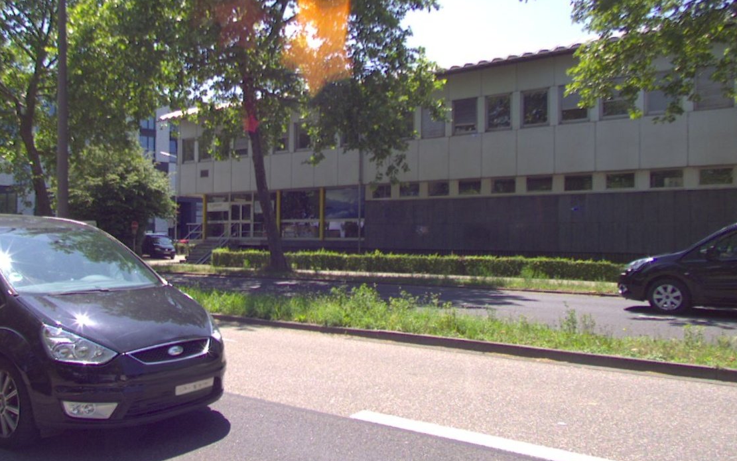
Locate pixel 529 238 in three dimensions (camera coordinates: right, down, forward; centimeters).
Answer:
(648, 32, 2886)

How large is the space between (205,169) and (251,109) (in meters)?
17.8

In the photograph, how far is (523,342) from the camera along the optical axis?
8.71 meters

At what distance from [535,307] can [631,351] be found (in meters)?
5.65

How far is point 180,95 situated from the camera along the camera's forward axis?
913 inches

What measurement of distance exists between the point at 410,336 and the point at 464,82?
22347 mm

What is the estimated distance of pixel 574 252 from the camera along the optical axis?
91.5 feet

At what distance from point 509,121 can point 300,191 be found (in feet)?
36.1

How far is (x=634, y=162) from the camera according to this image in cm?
2638

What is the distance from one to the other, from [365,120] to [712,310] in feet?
34.3

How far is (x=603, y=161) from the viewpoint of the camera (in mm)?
26926

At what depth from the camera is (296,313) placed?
35.4ft

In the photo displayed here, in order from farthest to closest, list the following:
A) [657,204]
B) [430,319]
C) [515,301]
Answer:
[657,204], [515,301], [430,319]

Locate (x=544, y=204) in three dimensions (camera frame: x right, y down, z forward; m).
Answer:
(6.98, -1.03, 28.57)

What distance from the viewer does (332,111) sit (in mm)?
19541

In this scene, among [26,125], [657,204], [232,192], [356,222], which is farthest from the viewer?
[232,192]

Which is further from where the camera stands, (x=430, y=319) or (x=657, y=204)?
(x=657, y=204)

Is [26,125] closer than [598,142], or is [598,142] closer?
[598,142]

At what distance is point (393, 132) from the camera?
21010mm

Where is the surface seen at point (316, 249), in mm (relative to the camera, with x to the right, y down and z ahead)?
(-2778, 954, 34814)

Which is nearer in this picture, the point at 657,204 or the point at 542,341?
the point at 542,341

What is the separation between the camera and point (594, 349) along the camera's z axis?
8193 millimetres

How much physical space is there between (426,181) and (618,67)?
12.8m
